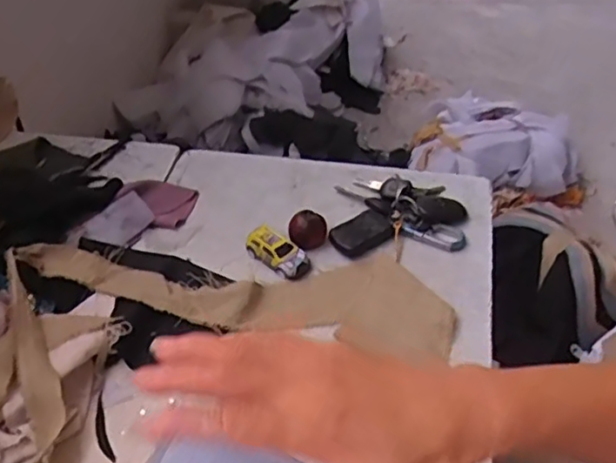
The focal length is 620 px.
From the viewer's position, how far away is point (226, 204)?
646mm

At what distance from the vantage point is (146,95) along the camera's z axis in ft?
4.529

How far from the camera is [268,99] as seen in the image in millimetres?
1269

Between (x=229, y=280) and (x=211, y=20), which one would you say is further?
(x=211, y=20)

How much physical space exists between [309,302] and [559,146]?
0.833 metres

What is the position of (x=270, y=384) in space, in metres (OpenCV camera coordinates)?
(-0.017, 0.070, 0.286)

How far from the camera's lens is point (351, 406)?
0.910 ft

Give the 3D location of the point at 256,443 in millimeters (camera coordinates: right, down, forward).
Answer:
(-22, 91, 269)

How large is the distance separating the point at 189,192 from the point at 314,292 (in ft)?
0.603

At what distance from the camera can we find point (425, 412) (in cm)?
28.1

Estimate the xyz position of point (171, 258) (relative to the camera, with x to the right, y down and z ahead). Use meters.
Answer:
(-0.126, 0.025, 0.578)

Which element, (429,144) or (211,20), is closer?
(429,144)

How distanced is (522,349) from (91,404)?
0.768 m

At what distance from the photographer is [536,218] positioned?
1013 millimetres

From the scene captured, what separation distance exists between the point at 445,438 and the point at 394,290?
0.258m

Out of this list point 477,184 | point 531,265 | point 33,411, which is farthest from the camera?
point 531,265

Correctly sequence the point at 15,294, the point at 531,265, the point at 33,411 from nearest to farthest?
the point at 33,411 < the point at 15,294 < the point at 531,265

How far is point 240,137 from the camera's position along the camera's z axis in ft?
4.115

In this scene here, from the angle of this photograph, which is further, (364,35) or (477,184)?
(364,35)

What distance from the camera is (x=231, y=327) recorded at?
52.1 cm

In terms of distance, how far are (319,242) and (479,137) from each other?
702 mm

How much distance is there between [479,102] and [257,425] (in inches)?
45.90

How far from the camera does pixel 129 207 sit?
0.607m
